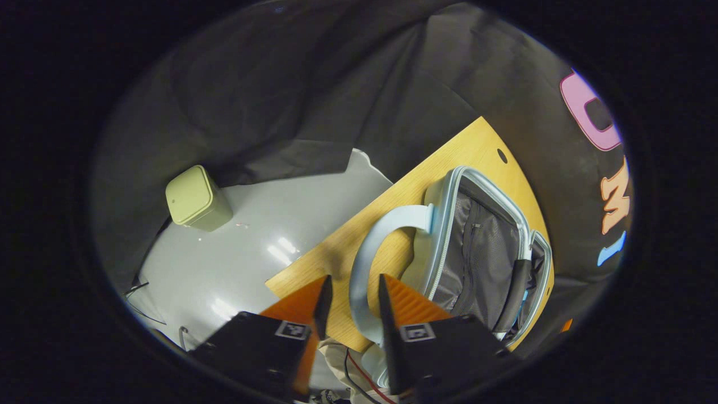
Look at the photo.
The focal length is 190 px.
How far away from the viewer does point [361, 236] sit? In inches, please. Approx. 7.3 in.
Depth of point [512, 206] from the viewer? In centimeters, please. Approx. 21.2 cm.
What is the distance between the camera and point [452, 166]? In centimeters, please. Approx. 29.2 cm.
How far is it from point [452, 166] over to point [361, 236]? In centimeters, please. Approx. 22.8 cm.
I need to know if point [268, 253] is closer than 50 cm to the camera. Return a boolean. False
